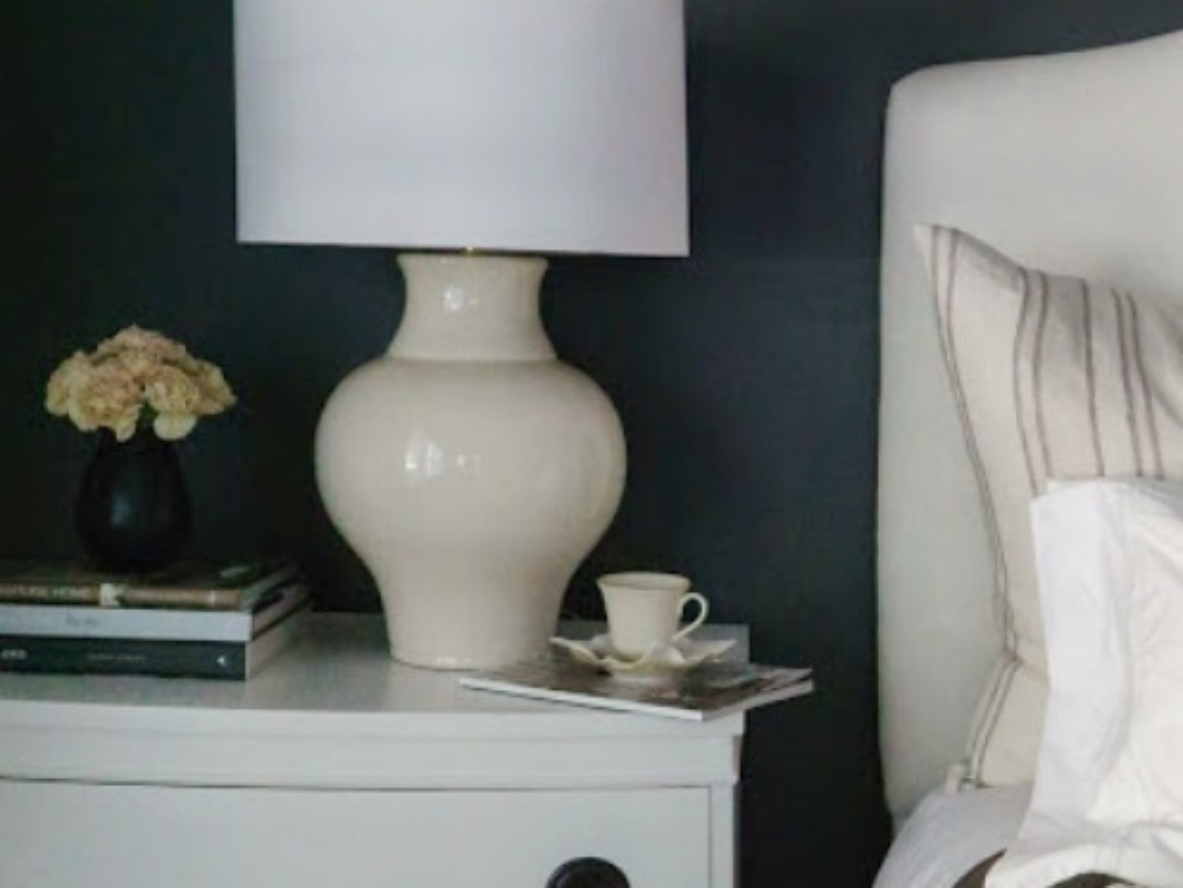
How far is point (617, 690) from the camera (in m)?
1.854
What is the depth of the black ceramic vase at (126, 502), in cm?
199.7
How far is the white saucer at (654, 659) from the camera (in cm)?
191.4
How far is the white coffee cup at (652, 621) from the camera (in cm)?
193.2
